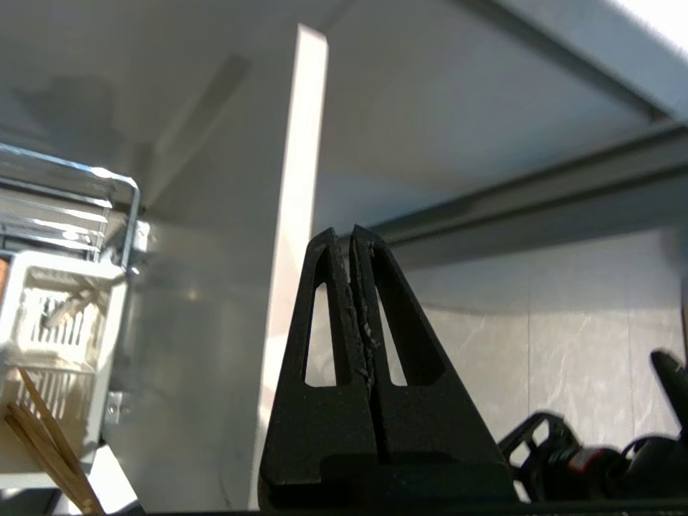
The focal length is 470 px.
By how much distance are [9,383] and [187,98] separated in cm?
29.3

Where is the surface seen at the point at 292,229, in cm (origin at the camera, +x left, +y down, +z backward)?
(2.2, -1.1, -18.8)

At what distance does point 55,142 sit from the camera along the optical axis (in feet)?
1.75

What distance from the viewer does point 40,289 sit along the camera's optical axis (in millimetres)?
355

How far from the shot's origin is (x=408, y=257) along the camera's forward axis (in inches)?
33.27

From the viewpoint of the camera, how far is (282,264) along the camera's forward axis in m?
0.18

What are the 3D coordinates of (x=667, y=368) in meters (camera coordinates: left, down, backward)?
(-0.282, 0.097, -0.420)

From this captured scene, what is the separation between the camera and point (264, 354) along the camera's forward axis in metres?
0.18

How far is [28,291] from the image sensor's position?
34.6cm

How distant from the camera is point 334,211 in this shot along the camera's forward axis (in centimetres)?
78.2

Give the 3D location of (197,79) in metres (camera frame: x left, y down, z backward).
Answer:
(0.135, -0.163, -0.417)

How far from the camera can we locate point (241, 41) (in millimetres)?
366

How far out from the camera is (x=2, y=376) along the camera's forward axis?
1.068 ft
